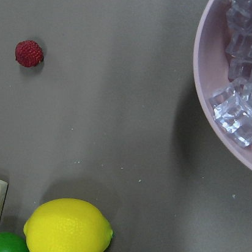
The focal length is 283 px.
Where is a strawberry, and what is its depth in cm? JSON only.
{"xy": [29, 54], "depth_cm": 32.3}
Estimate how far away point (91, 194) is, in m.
0.33
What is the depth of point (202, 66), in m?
0.23
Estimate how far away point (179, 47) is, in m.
0.31
